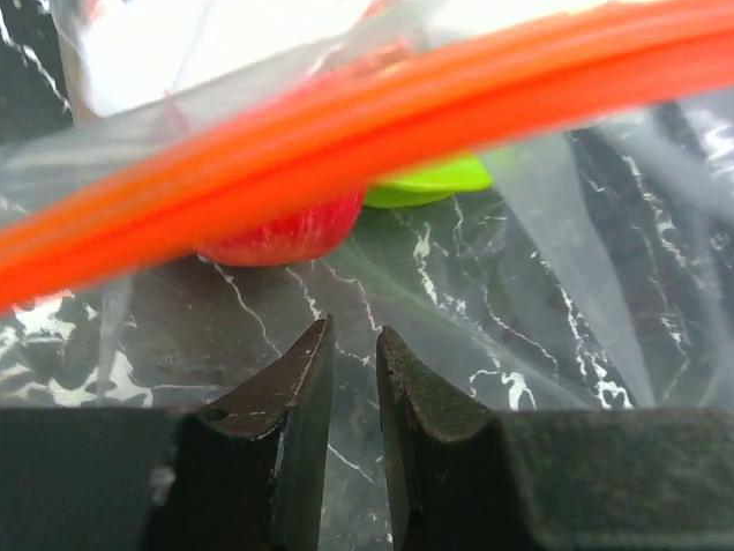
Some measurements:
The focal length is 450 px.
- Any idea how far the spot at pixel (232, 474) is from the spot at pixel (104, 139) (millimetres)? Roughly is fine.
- 182mm
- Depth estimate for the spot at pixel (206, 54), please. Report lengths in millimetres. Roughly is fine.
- 202mm
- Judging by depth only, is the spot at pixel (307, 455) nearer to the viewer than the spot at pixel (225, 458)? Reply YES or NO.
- NO
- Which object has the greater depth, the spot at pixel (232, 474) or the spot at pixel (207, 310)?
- the spot at pixel (207, 310)
